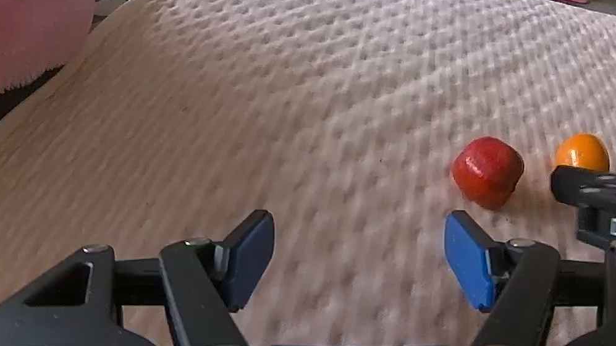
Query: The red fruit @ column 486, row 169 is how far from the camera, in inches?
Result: 8.6
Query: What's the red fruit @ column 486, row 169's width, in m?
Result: 0.033
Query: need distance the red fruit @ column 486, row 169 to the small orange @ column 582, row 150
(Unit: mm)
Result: 62
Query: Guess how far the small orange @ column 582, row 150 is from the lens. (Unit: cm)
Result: 23.0
